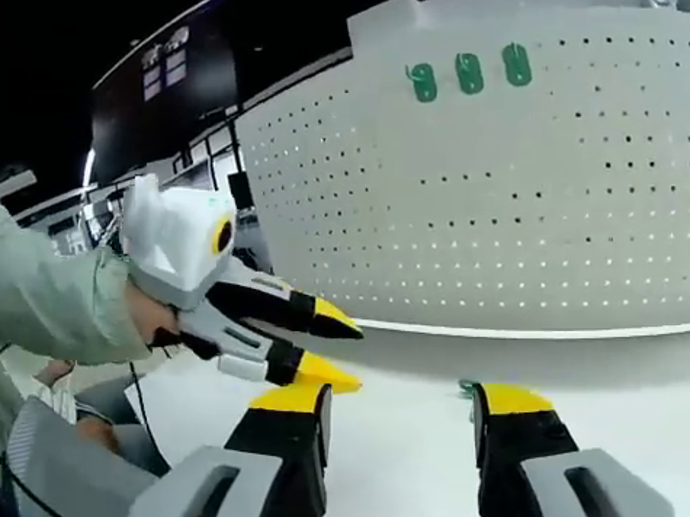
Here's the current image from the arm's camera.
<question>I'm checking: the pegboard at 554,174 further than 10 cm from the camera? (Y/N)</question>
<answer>Y</answer>
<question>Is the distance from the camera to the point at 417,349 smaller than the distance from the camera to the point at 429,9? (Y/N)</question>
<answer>Y</answer>
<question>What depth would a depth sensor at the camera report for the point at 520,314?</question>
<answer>31.9 cm</answer>
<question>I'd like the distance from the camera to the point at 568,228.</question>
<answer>25.2 cm</answer>
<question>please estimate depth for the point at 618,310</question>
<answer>24.2 cm</answer>
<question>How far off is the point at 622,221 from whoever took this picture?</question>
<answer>21.2 cm</answer>
